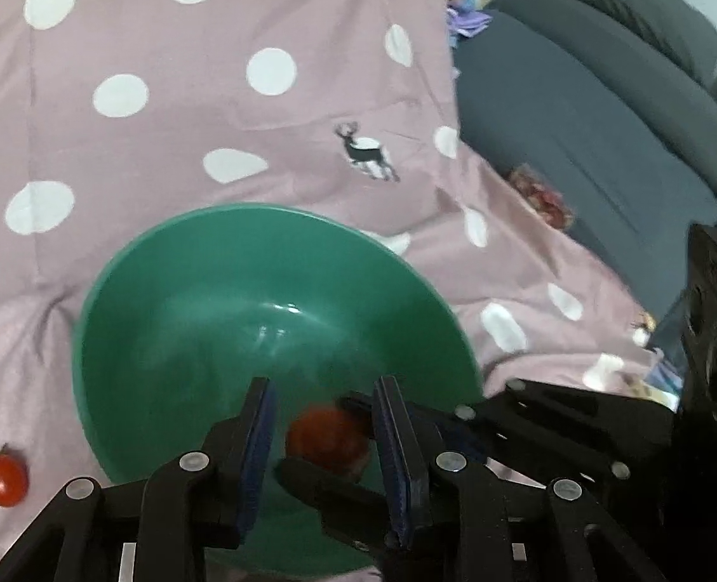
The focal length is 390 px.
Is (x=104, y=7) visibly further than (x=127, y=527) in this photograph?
Yes

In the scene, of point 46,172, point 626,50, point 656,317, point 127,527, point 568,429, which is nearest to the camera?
point 127,527

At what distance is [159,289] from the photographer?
20.6cm

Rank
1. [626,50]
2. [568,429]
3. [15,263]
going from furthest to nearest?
[626,50], [15,263], [568,429]

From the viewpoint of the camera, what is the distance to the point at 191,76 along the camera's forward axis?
0.41m

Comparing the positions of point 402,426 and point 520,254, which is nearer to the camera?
point 402,426

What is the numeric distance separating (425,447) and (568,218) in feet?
1.85

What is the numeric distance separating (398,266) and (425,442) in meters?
0.17

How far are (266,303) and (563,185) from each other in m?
0.53

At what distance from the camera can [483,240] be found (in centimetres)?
51.6

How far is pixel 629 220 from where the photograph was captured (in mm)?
540

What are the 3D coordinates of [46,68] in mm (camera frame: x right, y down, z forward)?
(-363, -265, 294)

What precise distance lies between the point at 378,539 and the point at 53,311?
0.683 ft

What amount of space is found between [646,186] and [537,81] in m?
0.28

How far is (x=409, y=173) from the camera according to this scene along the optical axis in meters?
0.53

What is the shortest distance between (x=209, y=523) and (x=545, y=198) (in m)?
0.61

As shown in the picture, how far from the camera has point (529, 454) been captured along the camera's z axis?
0.386ft

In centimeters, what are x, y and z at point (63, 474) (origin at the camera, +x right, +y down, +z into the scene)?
(-14.3, 9.2, 13.6)

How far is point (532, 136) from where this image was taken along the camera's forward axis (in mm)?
579

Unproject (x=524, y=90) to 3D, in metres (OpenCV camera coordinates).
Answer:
(0.309, -0.361, 0.600)

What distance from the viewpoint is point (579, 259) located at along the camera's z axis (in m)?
0.54

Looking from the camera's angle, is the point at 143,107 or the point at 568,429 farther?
the point at 143,107

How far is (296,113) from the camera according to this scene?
0.48 meters
